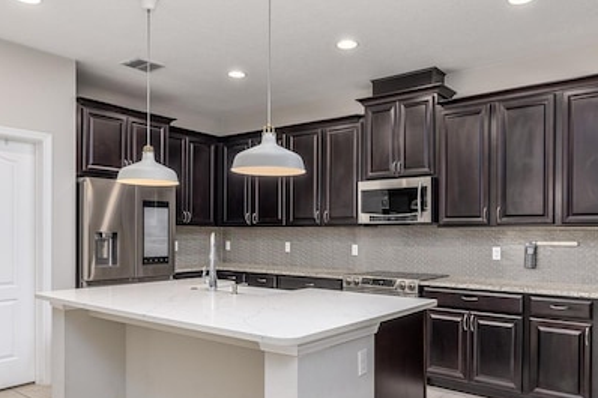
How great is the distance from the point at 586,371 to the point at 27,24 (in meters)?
4.62

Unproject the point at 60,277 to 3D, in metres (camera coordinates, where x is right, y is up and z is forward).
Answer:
(-2.03, -0.68, 4.29)

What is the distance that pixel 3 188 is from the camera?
4.16 metres

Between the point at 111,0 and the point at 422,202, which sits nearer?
the point at 111,0

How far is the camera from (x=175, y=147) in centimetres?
564

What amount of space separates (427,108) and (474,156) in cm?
61

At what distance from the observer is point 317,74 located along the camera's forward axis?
472 centimetres

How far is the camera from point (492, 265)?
14.0ft

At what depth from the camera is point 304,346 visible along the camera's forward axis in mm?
1911

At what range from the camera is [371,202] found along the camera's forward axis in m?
4.66

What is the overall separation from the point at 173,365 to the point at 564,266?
310 centimetres

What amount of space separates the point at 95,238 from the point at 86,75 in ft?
5.22

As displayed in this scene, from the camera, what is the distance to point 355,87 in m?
5.18

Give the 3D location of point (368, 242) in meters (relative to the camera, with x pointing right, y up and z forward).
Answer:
(0.74, -0.47, 5.17)

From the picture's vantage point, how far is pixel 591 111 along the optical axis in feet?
11.7

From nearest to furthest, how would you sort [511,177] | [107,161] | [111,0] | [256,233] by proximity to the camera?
[111,0], [511,177], [107,161], [256,233]

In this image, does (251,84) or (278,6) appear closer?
(278,6)

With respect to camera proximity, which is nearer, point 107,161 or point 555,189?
point 555,189

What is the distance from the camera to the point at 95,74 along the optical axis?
15.9ft

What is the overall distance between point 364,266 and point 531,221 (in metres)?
1.88

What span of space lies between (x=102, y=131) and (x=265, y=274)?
2.11m

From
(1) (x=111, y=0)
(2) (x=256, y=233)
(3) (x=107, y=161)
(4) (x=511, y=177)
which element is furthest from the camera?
(2) (x=256, y=233)

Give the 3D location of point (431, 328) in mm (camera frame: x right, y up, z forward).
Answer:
(1103, -1072, 3977)
